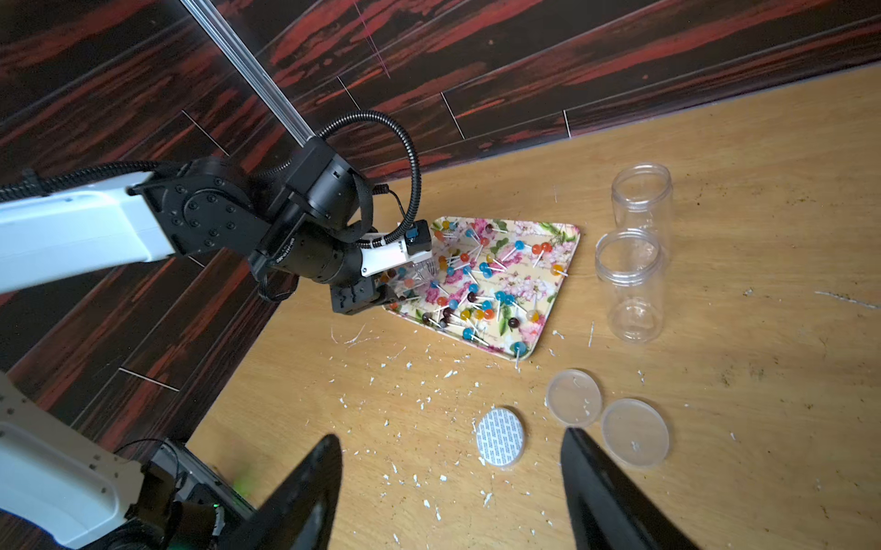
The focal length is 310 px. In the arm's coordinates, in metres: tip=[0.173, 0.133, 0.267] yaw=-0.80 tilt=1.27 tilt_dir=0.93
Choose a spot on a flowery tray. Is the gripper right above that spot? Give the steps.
Flowery tray: pixel (571, 236)
Going straight down, the gripper lands at: (587, 539)
Offset right in the image ≈ 0.077 m, after correcting for the viewing angle (in raw pixels, the point is left of the landing spot)
Offset up in the image ≈ 0.321 m
Image right, in the arm's axes = (cos(yaw), sin(yaw)) = (cos(-0.80), sin(-0.80)) = (0.697, -0.717)
Image up, in the arm's axes = (-sin(yaw), cos(yaw)) = (0.717, 0.697)
Move = offset right × image right + offset up × image up = 0.077 × (0.697, -0.717) + 0.321 × (0.717, 0.697) = (0.284, 0.169) m
New position = tip + move = (0.173, 0.133) + (0.284, 0.169) = (0.457, 0.302) m
Distance to move = √(0.284² + 0.169²) = 0.330 m
Lined up (within 0.02 m)? 0.330 ≥ 0.02, so no
